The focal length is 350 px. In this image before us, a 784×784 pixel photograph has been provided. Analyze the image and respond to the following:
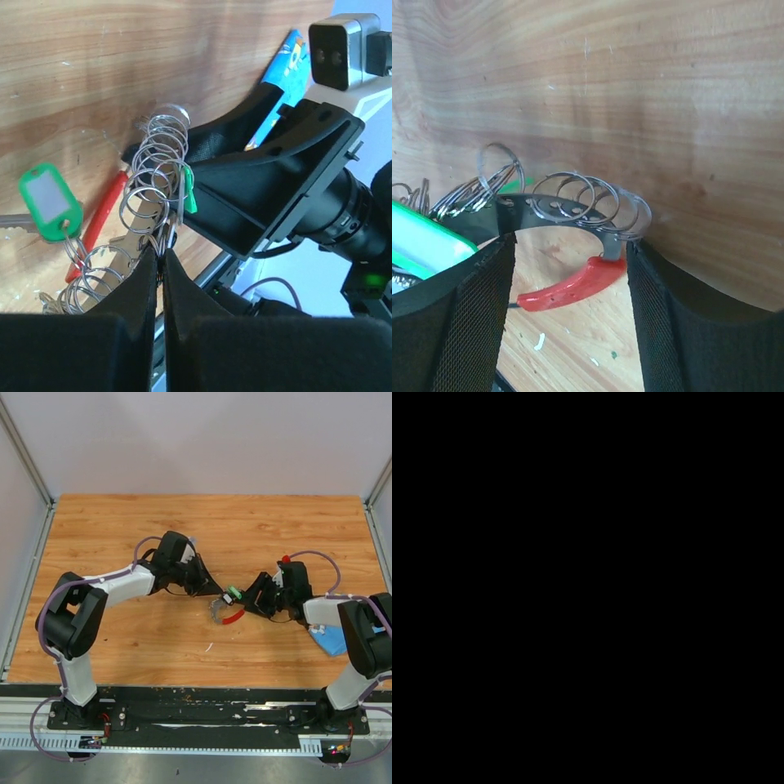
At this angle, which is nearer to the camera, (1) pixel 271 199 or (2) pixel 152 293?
(2) pixel 152 293

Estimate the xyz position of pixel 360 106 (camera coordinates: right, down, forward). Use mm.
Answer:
(98, -54, 222)

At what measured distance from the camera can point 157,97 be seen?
247 mm

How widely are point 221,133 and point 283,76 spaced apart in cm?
21.0

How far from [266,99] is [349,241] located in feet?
0.379

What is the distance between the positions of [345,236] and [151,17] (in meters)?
0.194

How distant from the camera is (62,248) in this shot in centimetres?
22.0

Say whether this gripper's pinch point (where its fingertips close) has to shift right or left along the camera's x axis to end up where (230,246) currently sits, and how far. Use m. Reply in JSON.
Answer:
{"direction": "right", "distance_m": 0.036}

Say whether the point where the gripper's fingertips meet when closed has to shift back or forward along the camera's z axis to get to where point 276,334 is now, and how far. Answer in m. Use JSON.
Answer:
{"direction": "back", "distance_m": 0.114}

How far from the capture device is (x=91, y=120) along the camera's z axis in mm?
201

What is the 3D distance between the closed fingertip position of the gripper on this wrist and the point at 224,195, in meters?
0.072

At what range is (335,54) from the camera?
0.228 m

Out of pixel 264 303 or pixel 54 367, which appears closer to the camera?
pixel 54 367

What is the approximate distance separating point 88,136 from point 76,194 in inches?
1.44

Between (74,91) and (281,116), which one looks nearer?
(74,91)

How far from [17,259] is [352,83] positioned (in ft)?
0.745

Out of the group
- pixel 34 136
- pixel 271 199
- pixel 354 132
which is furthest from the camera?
pixel 271 199

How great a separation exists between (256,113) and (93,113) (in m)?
0.115

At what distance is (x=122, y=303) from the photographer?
8.5 centimetres

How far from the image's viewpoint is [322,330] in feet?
0.114

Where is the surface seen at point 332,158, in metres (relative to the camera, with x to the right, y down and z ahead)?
(0.074, -0.020, 0.199)

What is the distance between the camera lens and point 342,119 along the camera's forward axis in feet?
0.625

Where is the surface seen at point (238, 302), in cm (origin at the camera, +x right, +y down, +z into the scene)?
(6.1, 15.4, 51.6)

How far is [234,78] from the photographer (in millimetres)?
343

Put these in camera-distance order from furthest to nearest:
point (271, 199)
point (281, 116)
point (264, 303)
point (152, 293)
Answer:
1. point (264, 303)
2. point (281, 116)
3. point (271, 199)
4. point (152, 293)

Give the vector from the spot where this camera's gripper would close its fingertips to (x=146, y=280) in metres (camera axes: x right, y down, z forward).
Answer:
(0.001, 0.005, -0.045)

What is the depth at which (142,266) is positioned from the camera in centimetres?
11.6
